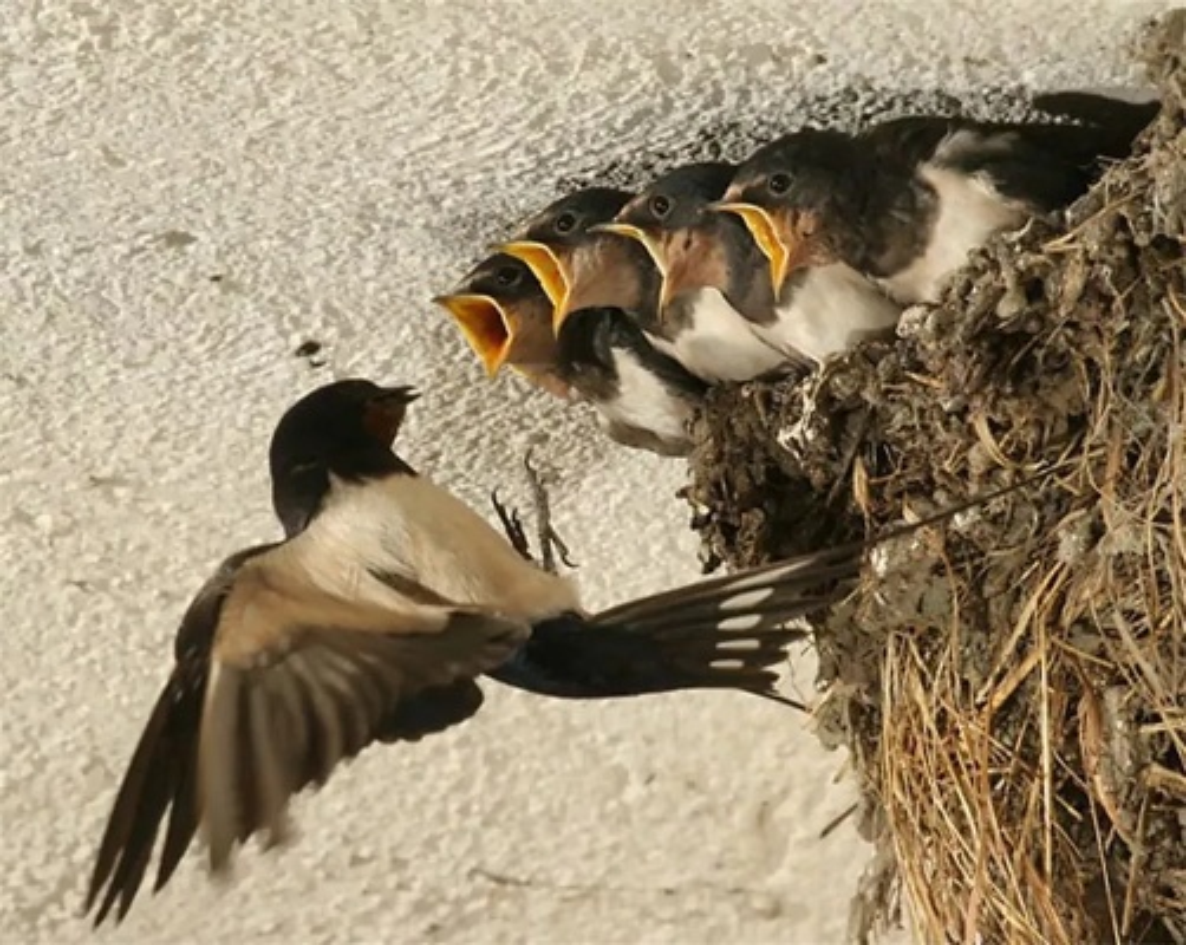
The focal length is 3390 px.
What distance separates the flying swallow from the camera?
about 619 mm
